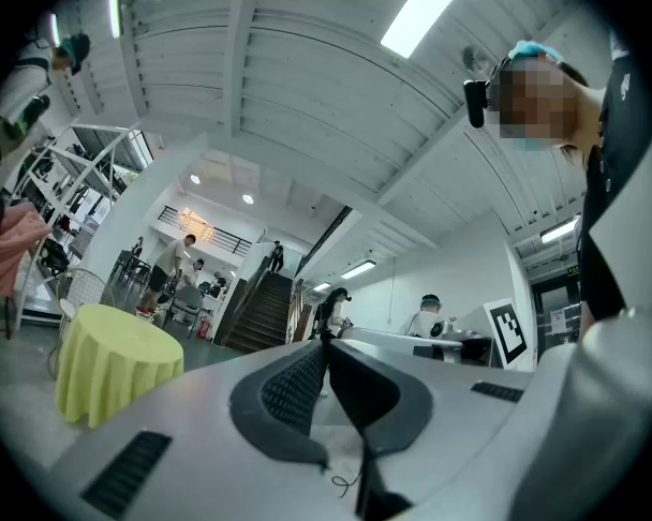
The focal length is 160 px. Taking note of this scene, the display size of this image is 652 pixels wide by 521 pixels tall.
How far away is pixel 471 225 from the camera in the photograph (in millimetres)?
1762

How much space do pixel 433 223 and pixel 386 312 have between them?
1.721 m

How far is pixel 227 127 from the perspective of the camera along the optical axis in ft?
4.445

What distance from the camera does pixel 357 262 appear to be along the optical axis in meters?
3.755

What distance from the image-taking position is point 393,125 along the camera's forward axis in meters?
1.211

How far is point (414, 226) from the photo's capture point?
2094 millimetres

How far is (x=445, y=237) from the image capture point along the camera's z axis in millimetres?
2152

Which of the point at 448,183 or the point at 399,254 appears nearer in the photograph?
the point at 448,183

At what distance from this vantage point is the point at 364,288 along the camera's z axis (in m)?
3.824

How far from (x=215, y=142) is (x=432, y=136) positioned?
241.6cm

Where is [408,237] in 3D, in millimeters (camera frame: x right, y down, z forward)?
(1387, -392, 2551)

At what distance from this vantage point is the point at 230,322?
2594 millimetres

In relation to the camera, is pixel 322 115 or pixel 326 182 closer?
pixel 322 115

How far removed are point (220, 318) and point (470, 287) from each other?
376.7 cm

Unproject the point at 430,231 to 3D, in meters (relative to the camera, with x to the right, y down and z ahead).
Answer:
(1.600, -0.454, 2.207)

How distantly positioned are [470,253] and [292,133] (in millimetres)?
2621
